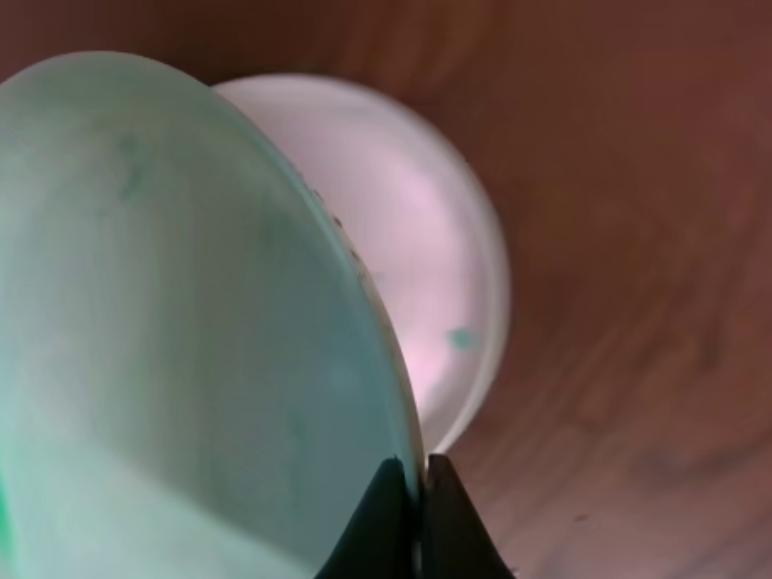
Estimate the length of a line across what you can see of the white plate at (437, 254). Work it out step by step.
Real size ≈ 15.0 cm
Opposite edges: (313, 76), (490, 381)
Apparent size = √((490 - 313)² + (381 - 76)²) = 353 px
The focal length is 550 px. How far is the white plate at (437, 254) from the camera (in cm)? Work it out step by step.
Depth = focal length · real size / apparent size = 550 · 15.0 / 353 = 23.4 cm
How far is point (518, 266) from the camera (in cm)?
24.6
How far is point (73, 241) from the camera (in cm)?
14.4
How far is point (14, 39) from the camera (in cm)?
27.1
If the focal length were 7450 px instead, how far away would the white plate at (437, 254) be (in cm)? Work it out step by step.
Depth = focal length · real size / apparent size = 7450 · 15.0 / 353 = 316.6 cm
